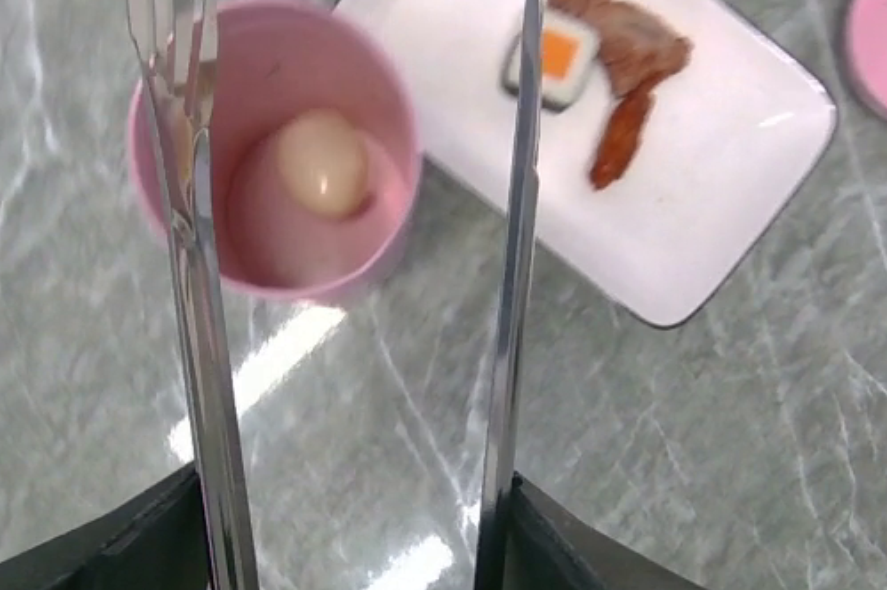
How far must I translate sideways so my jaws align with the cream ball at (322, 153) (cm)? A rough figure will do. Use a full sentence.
The left-right offset of the cream ball at (322, 153) with respect to the end effector is 3 centimetres left.
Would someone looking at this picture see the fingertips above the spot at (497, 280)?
No.
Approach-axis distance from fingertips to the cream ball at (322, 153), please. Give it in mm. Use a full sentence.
The forward offset of the cream ball at (322, 153) from the gripper's fingertips along the tool axis is 240 millimetres.
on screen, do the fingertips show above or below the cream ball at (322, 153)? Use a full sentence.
The fingertips appear below the cream ball at (322, 153) in the 2D image.
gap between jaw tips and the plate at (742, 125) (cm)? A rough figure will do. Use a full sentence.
The Euclidean distance from the gripper fingertips to the plate at (742, 125) is 35 centimetres.
